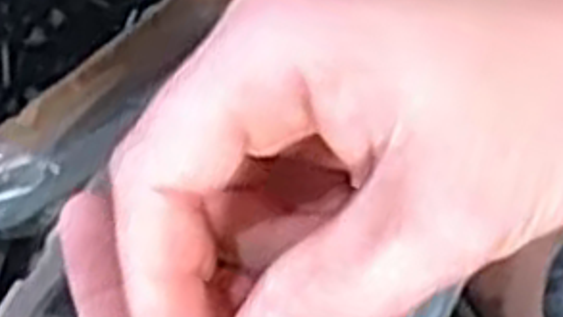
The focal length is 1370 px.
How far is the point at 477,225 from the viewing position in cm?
26.2

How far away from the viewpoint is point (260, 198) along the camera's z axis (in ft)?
1.037

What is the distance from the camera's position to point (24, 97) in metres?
0.590

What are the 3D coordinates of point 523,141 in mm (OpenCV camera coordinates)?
(45, -3, 262)

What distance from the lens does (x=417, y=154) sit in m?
0.262

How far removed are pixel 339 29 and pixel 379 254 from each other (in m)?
0.043

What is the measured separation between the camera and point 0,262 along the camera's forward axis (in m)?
0.635

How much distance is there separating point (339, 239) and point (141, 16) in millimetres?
332

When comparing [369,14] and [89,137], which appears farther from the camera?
[89,137]

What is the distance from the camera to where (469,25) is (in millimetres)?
261

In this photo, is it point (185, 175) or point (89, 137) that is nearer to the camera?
point (185, 175)

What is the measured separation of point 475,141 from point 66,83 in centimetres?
33.5

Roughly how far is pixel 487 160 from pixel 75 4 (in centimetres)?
37.9

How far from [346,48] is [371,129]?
17 millimetres

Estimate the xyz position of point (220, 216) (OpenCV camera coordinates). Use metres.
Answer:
(-0.014, 0.013, 0.314)

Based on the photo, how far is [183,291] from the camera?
28.2 centimetres

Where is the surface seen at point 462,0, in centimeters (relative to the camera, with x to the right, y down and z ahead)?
(3.4, -3.0, 26.3)

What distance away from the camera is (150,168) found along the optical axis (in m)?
0.271

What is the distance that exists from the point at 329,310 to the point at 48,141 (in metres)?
0.321

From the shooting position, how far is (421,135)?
0.261 metres
